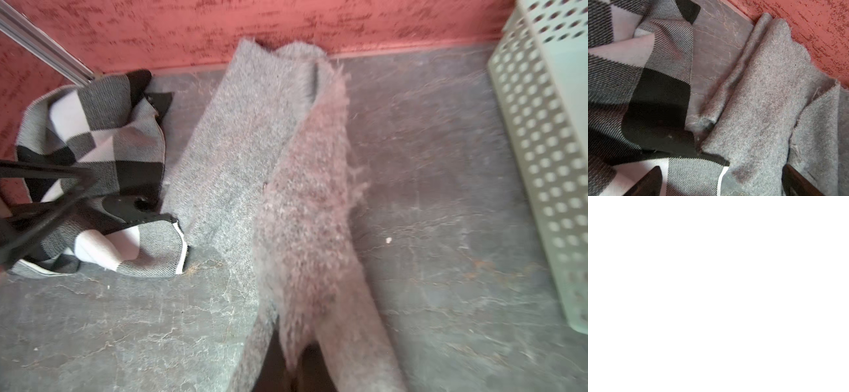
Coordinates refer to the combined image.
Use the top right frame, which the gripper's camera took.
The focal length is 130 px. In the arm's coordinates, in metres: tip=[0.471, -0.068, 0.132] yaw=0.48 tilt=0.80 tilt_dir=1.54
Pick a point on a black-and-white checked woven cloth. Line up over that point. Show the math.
Black-and-white checked woven cloth: at (602, 75)
Spot straight below the gripper: (696, 153)
Offset right in the image: about -0.100 m
Offset up in the image: about 0.078 m
Image right, in the arm's axes = (cos(yaw), sin(yaw)) = (cos(0.48), sin(0.48)) = (0.887, 0.462)
Image up, in the arm's axes = (-sin(yaw), cos(yaw)) = (-0.462, 0.887)
Move = offset right * image right + offset up * image up = -0.100 * (0.887, 0.462) + 0.078 * (-0.462, 0.887) = (-0.125, 0.023) m
Target = tip + move = (0.471, -0.068) + (-0.125, 0.023) = (0.346, -0.045) m
Length of the move = sqrt((-0.125)^2 + 0.023^2) = 0.127 m
Lined up to begin with (within 0.02 m)? 0.127 >= 0.02, so no
